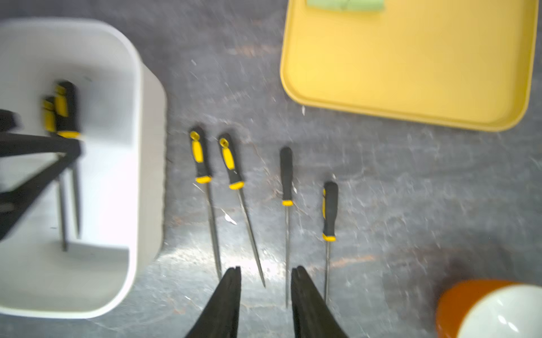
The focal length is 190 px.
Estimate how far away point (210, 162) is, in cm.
22.9
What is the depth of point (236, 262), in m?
0.23
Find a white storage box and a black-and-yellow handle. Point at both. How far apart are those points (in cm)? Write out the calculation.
White storage box: pixel (76, 283), depth ≈ 19.7 cm
Black-and-yellow handle: pixel (224, 139), depth ≈ 21.2 cm
Difference across the image ≈ 20.8 cm
Depth difference = 21.2 - 19.7 = 1.5 cm
Distance = √(difference across the image² + depth difference²) = √(20.8² + 1.5²) = 20.9 cm
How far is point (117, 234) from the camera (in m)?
0.23
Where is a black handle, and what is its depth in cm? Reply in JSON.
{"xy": [286, 167], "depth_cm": 21.1}
